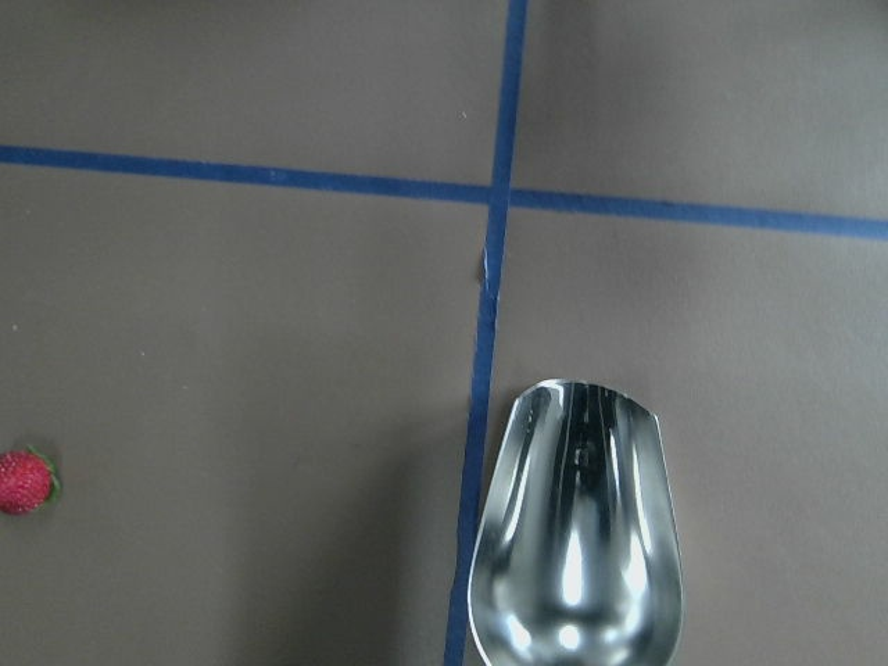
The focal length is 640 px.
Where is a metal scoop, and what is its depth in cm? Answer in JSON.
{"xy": [575, 586], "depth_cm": 30.7}
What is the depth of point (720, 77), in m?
0.343
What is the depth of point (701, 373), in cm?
33.6
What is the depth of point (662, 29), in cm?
34.6
